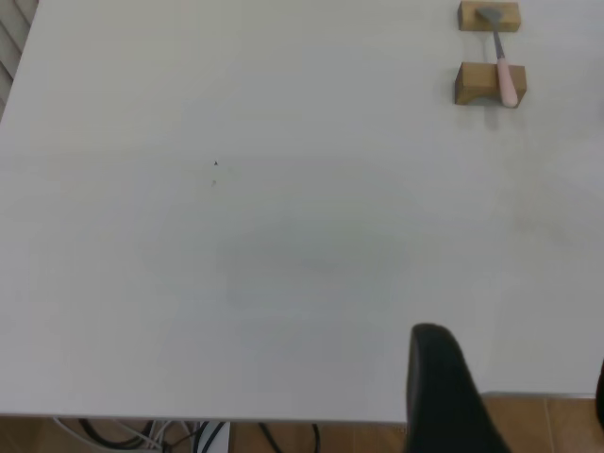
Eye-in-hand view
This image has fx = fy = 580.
Pixel (x=215, y=44) sits 61.1 cm from the camera.
Measured from the camera, pixel (x=392, y=64) is 59.7 cm away.
Pixel (x=349, y=303) has a depth from the camera of 48.4 cm.
The estimated depth of pixel (x=9, y=317) from the camera is 48.2 cm.
In this photo, of pixel (x=545, y=38) and pixel (x=589, y=287), the one closer to the camera is pixel (x=589, y=287).
The scene depth at pixel (x=309, y=360) is 46.4 cm.
